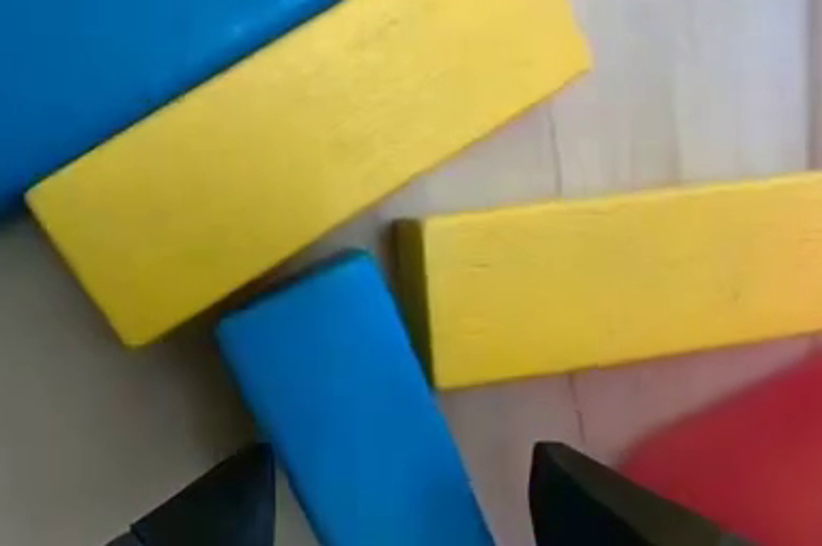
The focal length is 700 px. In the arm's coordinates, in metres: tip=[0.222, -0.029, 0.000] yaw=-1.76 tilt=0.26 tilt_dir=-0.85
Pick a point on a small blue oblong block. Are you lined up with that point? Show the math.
Small blue oblong block: at (377, 484)
Where the gripper would land: (402, 474)
Offset right in the image ≈ -0.007 m
Offset up in the image ≈ 0.003 m
Image right, in the arm's axes = (cos(yaw), sin(yaw)) = (cos(-1.76), sin(-1.76)) = (-0.188, -0.982)
Image up, in the arm's axes = (-sin(yaw), cos(yaw)) = (0.982, -0.188)
Move = offset right × image right + offset up × image up = -0.007 × (-0.188, -0.982) + 0.003 × (0.982, -0.188) = (0.004, 0.006) m
Goal = tip + move = (0.222, -0.029) + (0.004, 0.006) = (0.226, -0.023) m
Length of the move = √(0.004² + 0.006²) = 0.007 m
Lined up (within 0.02 m)? 0.007 < 0.02, so yes
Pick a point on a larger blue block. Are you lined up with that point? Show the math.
Larger blue block: at (44, 63)
Where the gripper would land: (402, 474)
Offset right in the image ≈ -0.047 m
Offset up in the image ≈ 0.056 m
Image right, in the arm's axes = (cos(yaw), sin(yaw)) = (cos(-1.76), sin(-1.76)) = (-0.188, -0.982)
Image up, in the arm's axes = (-sin(yaw), cos(yaw)) = (0.982, -0.188)
Move = offset right × image right + offset up × image up = -0.047 × (-0.188, -0.982) + 0.056 × (0.982, -0.188) = (0.064, 0.036) m
Goal = tip + move = (0.222, -0.029) + (0.064, 0.036) = (0.286, 0.007) m
Length of the move = √(0.064² + 0.036²) = 0.073 m
Lined up (within 0.02 m)? 0.073 ≥ 0.02, so no
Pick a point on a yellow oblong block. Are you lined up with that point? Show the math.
Yellow oblong block: at (315, 149)
Where the gripper would land: (402, 474)
Offset right in the image ≈ -0.014 m
Offset up in the image ≈ 0.047 m
Image right, in the arm's axes = (cos(yaw), sin(yaw)) = (cos(-1.76), sin(-1.76)) = (-0.188, -0.982)
Image up, in the arm's axes = (-sin(yaw), cos(yaw)) = (0.982, -0.188)
Move = offset right × image right + offset up × image up = -0.014 × (-0.188, -0.982) + 0.047 × (0.982, -0.188) = (0.049, 0.005) m
Goal = tip + move = (0.222, -0.029) + (0.049, 0.005) = (0.271, -0.024) m
Length of the move = √(0.049² + 0.005²) = 0.049 m
Lined up (within 0.02 m)? 0.049 ≥ 0.02, so no
